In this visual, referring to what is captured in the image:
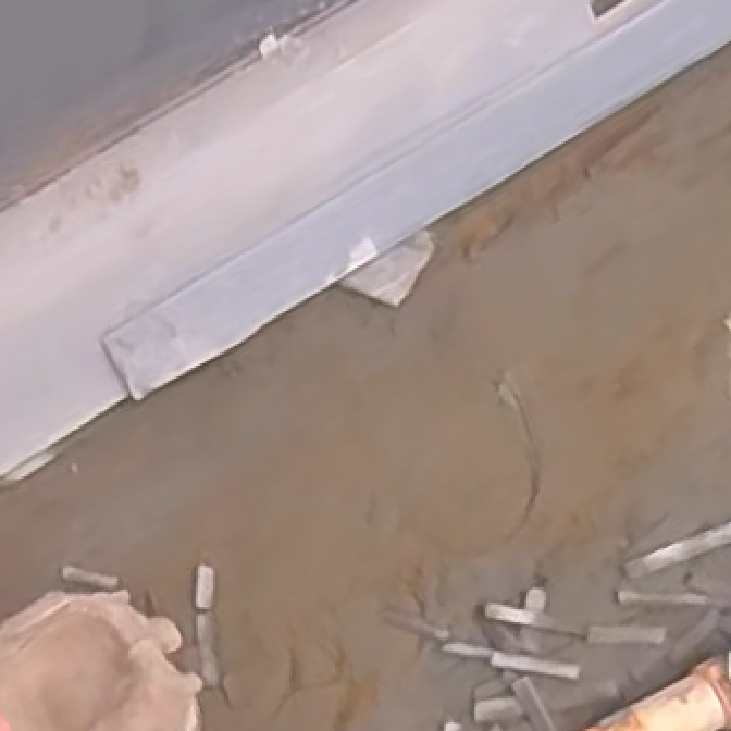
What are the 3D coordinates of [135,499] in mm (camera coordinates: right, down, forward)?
(-273, 161, 1477)

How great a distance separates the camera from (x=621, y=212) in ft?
5.35

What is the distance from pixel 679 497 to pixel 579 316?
0.27 metres

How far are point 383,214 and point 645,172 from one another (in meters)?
0.36

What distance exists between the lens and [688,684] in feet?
4.12

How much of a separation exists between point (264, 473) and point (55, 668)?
0.38m

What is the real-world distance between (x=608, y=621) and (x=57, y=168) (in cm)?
81.7

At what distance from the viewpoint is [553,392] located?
152.5cm

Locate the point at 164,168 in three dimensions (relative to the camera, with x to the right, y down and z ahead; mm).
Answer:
(-237, -230, 1517)

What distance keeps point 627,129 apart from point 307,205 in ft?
1.49

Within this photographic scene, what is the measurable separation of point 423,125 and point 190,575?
25.11 inches

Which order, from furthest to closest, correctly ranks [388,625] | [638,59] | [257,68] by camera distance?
[638,59]
[257,68]
[388,625]

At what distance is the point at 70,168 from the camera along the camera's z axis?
148.2cm

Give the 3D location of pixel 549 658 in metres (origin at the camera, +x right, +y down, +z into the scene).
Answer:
(0.205, 0.327, 1.345)

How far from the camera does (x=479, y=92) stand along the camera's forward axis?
1.64 m

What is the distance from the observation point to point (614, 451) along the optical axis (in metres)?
1.48

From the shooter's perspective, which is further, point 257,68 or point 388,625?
point 257,68

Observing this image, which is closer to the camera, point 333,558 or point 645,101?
point 333,558

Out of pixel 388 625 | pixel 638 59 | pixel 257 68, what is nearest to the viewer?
pixel 388 625

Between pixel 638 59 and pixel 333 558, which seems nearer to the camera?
pixel 333 558

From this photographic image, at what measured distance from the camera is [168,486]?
1481 millimetres

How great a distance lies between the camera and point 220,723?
134.2 cm

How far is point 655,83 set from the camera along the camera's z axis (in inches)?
67.57
